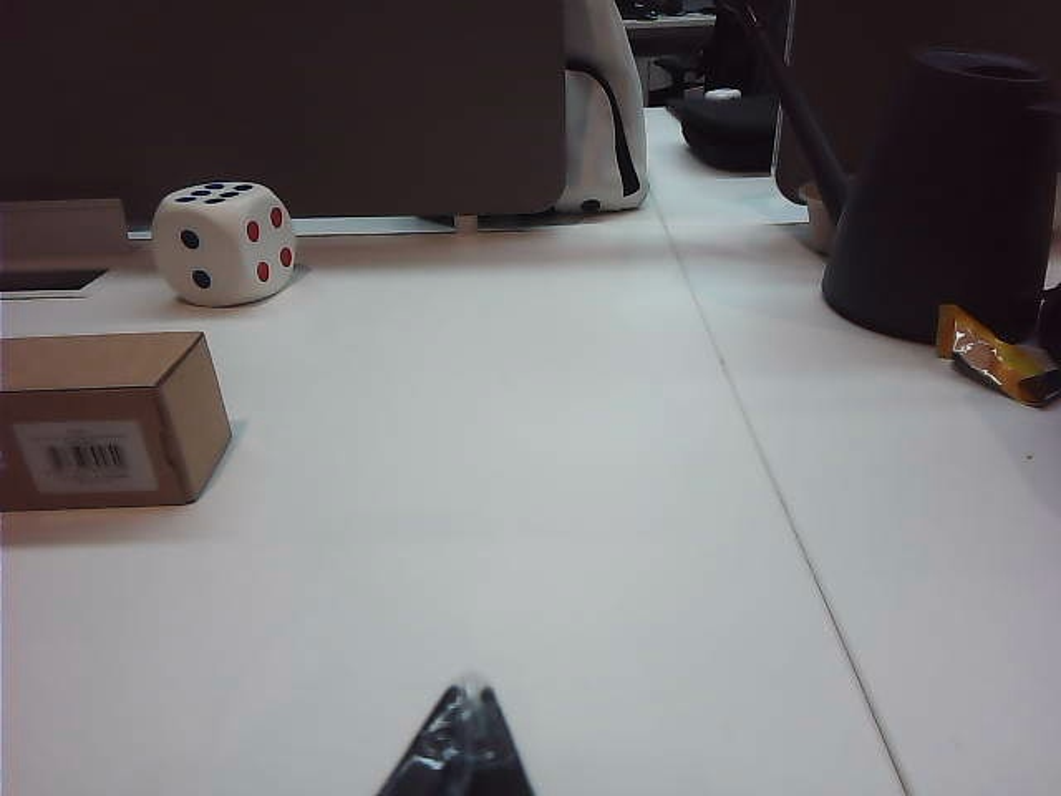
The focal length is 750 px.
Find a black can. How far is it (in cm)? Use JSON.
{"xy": [945, 183], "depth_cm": 47.6}
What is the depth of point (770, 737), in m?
0.257
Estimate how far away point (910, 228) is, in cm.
49.6
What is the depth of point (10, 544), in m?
0.355
